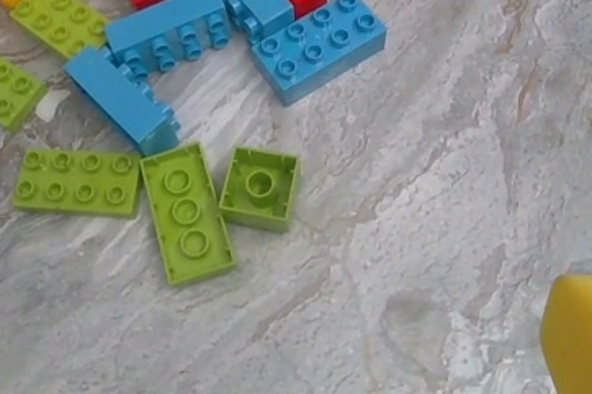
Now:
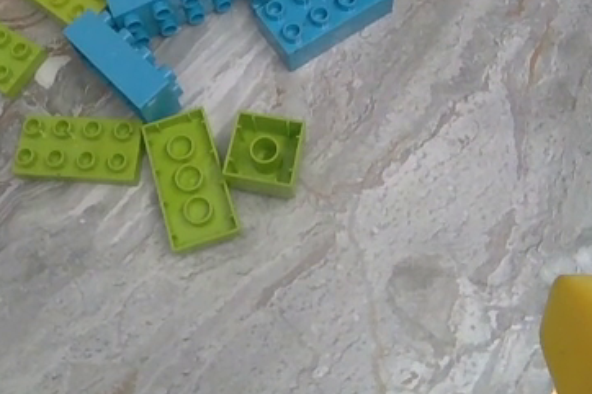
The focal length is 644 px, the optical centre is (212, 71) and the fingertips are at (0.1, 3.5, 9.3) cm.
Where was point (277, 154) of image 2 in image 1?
[272, 188]
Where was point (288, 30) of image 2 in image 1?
[283, 66]
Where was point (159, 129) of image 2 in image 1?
[157, 163]
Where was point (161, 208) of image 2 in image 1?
[158, 241]
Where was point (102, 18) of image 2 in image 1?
[102, 54]
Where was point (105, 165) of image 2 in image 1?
[104, 198]
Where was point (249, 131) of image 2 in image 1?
[245, 166]
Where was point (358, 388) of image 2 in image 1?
out of view
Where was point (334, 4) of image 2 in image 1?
[328, 41]
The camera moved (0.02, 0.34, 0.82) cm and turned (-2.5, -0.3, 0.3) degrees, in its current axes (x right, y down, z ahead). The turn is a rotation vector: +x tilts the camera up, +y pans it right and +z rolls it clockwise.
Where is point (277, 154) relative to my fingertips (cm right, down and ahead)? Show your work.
In image 1: (272, 188)
Lens distortion: small
With the camera's turn undone = (272, 188) rotated by (2.5, 0.3, -0.3) degrees = (276, 159)
Parallax in y = 159 - 154 = 5 px, too small to triangulate
Depth by eye ≈ 28.7 cm
Right of the camera = (x - centre x) * depth / focal length = (277 - 212) * 28.7 / 644 = 2.9 cm
Down from the camera = (y - centre y) * depth / focal length = (154 - 71) * 28.7 / 644 = 3.7 cm
Offset = (right, down, depth) - fingertips = (2.9, 3.7, 28.7) - (0.1, 3.5, 9.3) = (2.8, 0.2, 19.4) cm
Between the fingers? no
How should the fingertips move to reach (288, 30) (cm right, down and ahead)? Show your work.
In image 1: (283, 66)
Lens distortion: small
With the camera's turn undone = (283, 66) rotated by (2.5, 0.3, -0.3) degrees = (286, 37)
Parallax in y = 37 - 30 = 7 px, too small to triangulate
Depth by eye ≈ 31.7 cm
Right of the camera = (x - centre x) * depth / focal length = (288 - 212) * 31.7 / 644 = 3.7 cm
Down from the camera = (y - centre y) * depth / focal length = (30 - 71) * 31.7 / 644 = -2.0 cm
Offset = (right, down, depth) - fingertips = (3.7, -2.0, 31.7) - (0.1, 3.5, 9.3) = (3.6, -5.5, 22.4) cm
Between the fingers? no
